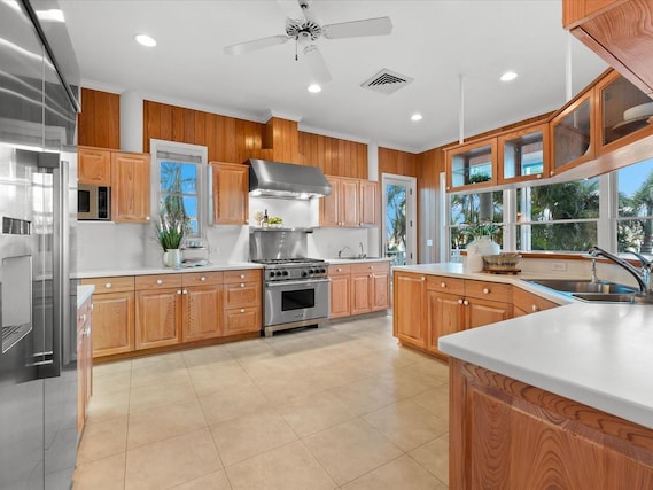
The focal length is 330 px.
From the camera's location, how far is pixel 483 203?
513 cm

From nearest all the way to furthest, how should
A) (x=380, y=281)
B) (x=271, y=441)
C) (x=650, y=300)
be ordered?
(x=650, y=300) < (x=271, y=441) < (x=380, y=281)

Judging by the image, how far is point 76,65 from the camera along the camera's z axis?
157cm

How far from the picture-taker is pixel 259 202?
15.8 feet

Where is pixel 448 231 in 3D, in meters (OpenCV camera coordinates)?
(2.16, -0.24, 5.81)

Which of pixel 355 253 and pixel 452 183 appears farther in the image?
pixel 355 253

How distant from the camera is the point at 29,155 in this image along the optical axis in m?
0.95

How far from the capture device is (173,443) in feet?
6.75

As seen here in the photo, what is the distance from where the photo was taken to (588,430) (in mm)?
705

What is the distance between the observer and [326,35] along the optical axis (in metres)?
2.40

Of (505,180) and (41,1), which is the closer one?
(41,1)

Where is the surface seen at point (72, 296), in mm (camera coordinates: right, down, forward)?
(-1075, 220, 1470)

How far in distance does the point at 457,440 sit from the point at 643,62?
1.13m

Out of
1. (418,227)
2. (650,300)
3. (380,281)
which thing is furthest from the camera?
(418,227)

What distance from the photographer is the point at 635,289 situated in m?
1.98

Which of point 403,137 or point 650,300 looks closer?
point 650,300

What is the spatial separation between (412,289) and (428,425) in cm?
154

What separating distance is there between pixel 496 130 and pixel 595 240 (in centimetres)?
226

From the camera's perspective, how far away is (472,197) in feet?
17.5

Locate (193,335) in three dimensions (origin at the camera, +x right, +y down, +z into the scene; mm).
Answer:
(-1469, 1008, 3779)

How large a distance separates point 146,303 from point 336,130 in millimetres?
3727

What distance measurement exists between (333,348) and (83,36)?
3.75m

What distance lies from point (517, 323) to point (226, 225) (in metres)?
3.95
